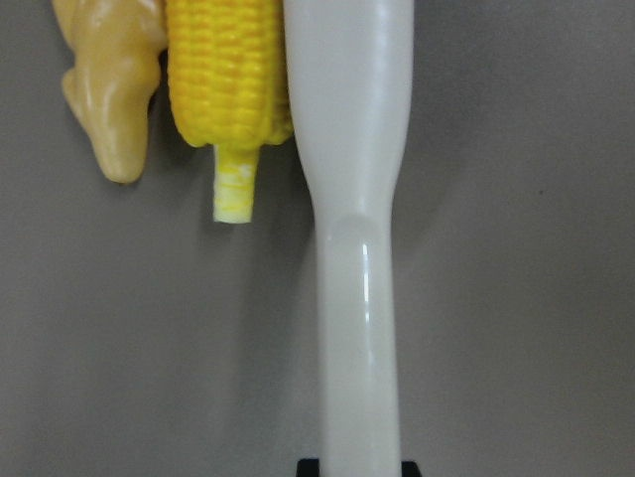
Input: Camera-to-spot at pixel (56, 252) range?
A: 16.0 inches
B: 8.7 inches
C: 4.7 inches
D: 29.6 inches
Output: B: 8.7 inches
Input: Could you tell me how far apart the spot at pixel (138, 345) and the spot at pixel (180, 96) really are?
A: 5.2 inches
B: 2.6 inches
C: 1.3 inches
D: 10.2 inches
Output: A: 5.2 inches
Input: What distance is the spot at pixel (561, 331) from the camera at?
A: 4.6 inches
B: 8.7 inches
C: 2.4 inches
Output: B: 8.7 inches
Input: How much is the distance from the spot at pixel (120, 70) to the spot at pixel (188, 55)?
A: 2.1 inches
B: 1.4 inches
Output: B: 1.4 inches
